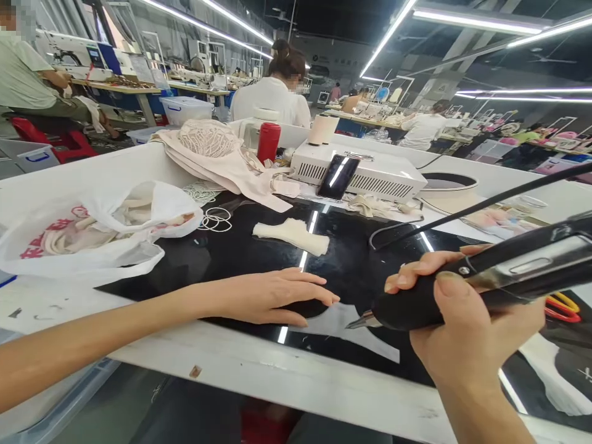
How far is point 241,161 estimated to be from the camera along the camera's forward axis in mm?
466

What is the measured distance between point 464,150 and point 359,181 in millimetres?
4112

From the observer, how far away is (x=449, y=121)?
114.58 inches

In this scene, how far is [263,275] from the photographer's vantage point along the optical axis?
10.12 inches

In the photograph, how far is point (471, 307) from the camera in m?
0.116

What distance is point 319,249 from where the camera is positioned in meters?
0.366

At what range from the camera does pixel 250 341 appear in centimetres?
22.7

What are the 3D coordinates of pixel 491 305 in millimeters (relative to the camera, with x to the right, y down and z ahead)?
(131, 75, 140)

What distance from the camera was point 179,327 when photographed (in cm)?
21.7

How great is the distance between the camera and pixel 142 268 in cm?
20.7

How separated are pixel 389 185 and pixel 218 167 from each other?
48.5 centimetres

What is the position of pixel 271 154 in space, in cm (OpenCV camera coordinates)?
(-8.3, -30.2, 63.7)

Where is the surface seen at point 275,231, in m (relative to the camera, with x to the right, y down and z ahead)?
(-0.042, 0.026, 0.376)

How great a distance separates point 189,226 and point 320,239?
239 millimetres

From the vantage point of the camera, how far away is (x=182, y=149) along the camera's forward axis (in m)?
0.368
